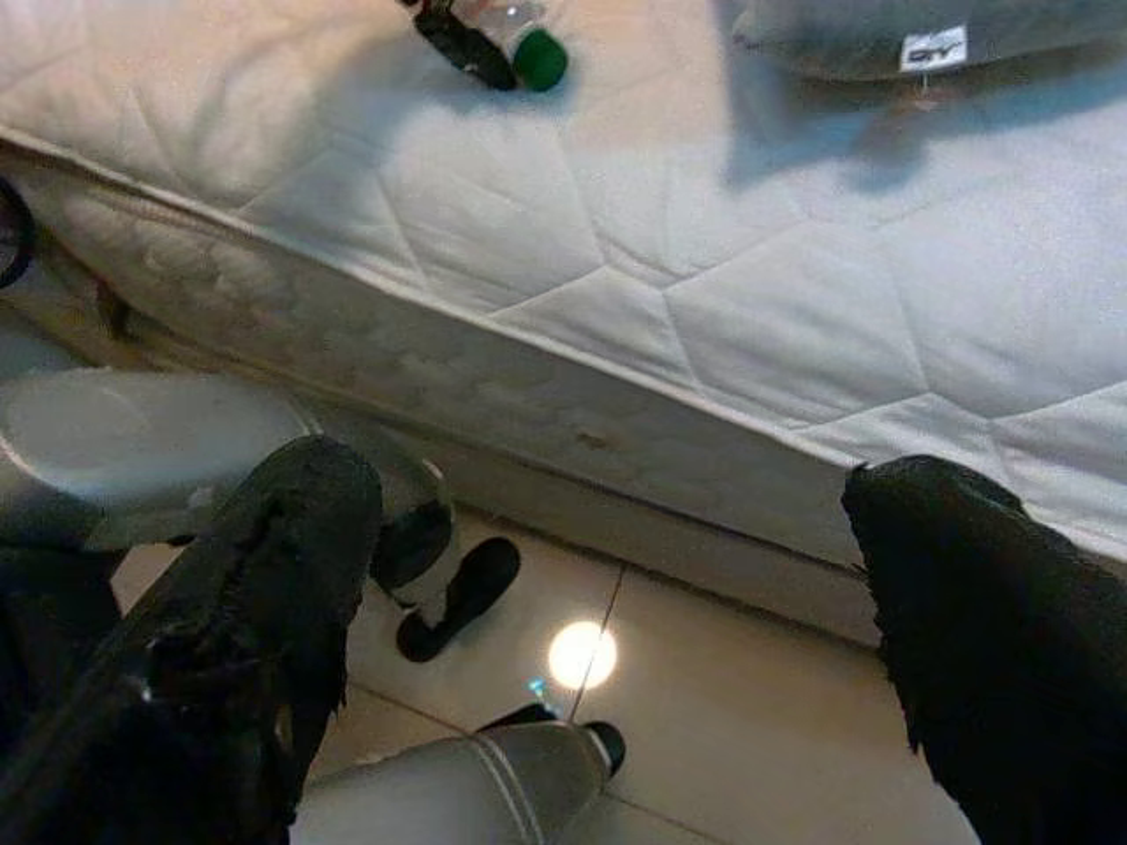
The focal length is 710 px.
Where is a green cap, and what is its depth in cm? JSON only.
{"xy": [537, 60], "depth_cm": 38.5}
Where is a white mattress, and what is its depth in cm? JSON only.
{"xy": [682, 280], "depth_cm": 38.2}
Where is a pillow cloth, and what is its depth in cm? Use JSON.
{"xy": [828, 39], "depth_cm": 33.2}
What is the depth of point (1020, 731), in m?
0.068
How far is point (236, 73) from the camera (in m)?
0.423
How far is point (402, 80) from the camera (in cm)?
40.5
